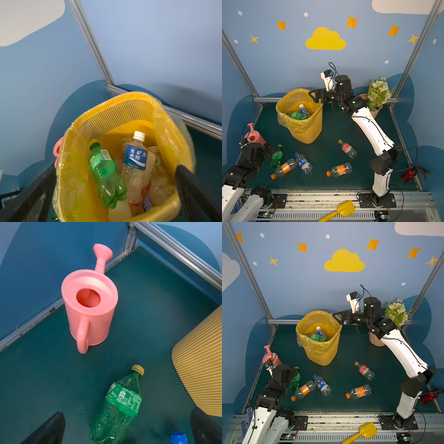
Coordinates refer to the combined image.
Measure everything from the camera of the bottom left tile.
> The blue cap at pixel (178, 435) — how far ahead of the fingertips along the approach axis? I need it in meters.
0.074 meters
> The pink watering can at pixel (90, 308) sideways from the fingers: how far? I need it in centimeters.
5.2 centimeters left
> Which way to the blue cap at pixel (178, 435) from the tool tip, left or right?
right
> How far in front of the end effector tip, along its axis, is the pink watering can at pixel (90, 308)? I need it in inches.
5.4 inches
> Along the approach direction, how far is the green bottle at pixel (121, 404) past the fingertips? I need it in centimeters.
9.6 centimeters
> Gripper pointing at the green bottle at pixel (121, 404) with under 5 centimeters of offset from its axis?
no
